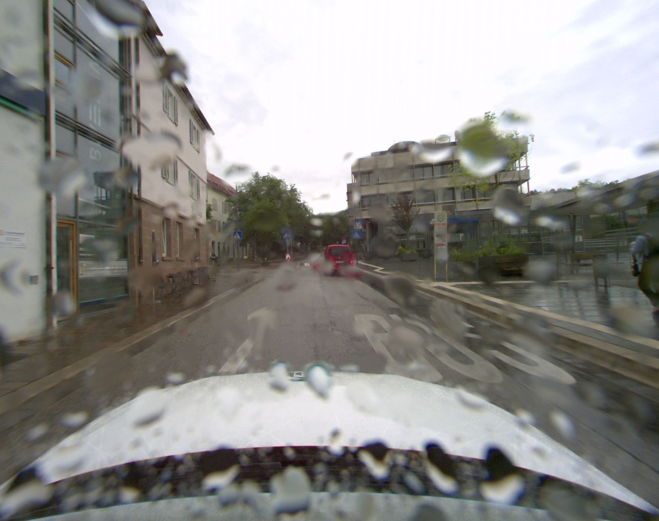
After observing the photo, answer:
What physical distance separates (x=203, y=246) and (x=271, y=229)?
52.5 feet

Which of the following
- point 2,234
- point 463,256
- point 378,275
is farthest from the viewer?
point 378,275

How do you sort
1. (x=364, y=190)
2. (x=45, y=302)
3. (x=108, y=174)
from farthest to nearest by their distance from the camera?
(x=364, y=190)
(x=108, y=174)
(x=45, y=302)

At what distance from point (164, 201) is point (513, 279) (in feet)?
48.2

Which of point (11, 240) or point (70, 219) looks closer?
point (11, 240)

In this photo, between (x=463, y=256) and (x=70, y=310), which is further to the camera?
(x=463, y=256)

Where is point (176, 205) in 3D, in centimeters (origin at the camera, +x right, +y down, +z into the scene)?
(-645, -227, 1291)

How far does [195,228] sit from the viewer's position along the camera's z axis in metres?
15.5

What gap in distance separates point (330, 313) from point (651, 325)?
551cm

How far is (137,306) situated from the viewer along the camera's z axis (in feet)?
29.3

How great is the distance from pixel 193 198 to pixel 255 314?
10.6m

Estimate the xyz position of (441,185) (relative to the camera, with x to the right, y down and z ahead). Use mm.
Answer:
(14696, -9953, 44857)

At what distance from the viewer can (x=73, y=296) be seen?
23.0ft

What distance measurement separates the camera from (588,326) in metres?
5.84

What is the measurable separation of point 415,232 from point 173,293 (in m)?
35.0

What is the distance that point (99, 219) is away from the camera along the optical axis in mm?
9140

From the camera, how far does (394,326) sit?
6674 millimetres

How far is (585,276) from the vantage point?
12.9 metres

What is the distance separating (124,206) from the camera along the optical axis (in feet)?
29.6

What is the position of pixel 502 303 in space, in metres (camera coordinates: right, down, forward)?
(4.08, 0.99, 8.33)

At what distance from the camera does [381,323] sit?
7.04m

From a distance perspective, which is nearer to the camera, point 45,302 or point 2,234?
point 2,234

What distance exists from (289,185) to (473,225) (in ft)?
94.4
